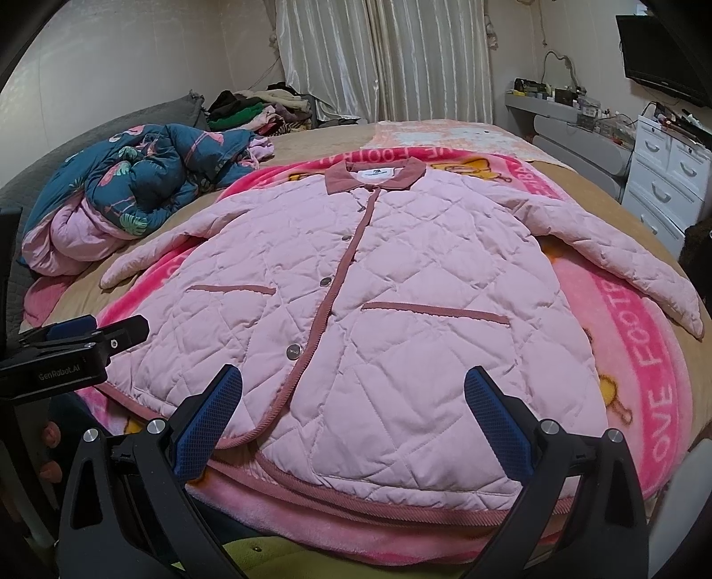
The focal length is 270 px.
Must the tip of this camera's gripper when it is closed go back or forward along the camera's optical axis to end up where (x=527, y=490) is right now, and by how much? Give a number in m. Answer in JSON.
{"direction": "back", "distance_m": 0.088}

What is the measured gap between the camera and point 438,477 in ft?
0.45

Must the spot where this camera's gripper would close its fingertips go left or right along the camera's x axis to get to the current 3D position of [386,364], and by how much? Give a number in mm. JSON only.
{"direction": "right", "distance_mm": 23}

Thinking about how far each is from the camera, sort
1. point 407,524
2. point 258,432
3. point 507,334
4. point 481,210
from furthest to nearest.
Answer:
1. point 481,210
2. point 507,334
3. point 258,432
4. point 407,524

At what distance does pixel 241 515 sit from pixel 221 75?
334.9 centimetres

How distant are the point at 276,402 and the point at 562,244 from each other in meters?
0.43

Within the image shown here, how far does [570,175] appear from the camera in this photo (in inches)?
23.71

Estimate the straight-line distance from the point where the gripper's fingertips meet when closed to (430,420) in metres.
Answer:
0.08

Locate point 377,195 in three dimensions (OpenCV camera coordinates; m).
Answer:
(0.044, -0.185, 0.498)

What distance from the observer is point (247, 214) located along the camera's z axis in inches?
20.09

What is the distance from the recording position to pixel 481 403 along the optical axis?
90mm

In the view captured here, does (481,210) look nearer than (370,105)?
Yes

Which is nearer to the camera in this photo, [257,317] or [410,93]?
[257,317]

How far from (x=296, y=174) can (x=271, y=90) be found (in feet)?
7.69

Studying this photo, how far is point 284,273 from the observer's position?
0.33 m

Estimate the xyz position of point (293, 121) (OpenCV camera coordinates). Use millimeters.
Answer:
(-551, -1562, 2096)

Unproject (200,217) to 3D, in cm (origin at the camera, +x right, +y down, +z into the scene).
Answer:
(-33.0, -16.2, 50.2)

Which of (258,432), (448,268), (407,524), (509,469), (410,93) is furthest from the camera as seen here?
(410,93)

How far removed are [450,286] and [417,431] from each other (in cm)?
16.3

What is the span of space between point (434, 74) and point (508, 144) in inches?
74.56

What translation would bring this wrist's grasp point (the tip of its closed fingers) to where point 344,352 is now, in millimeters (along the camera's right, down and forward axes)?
(-10, 13, 94)

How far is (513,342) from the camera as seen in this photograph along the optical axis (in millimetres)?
206

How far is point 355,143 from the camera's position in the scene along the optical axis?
1.07 meters

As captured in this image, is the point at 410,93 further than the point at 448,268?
Yes

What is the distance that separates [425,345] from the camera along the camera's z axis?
0.21 metres

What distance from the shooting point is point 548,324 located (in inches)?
8.38

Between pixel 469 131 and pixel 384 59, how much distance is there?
1.64 m
